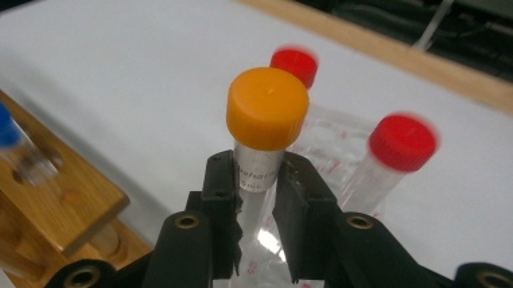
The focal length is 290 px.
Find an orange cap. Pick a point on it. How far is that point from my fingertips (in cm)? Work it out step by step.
Where the fingertips would meet: pixel (250, 178), depth ≈ 11.2 cm
Orange cap: pixel (268, 97), depth ≈ 5.9 cm
Forward = object depth − fingertip depth = 5.9 − 11.2 = -5.3 cm
Right of the fingertips ≈ 0.0 cm
Down from the fingertips ≈ -1.9 cm
Total distance = √(forward² + right² + down²) = √((-5.3)² + 0.0² + (-1.9)²) = 5.6 cm
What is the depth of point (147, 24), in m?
0.39
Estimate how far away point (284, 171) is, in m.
0.09
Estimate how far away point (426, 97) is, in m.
0.31
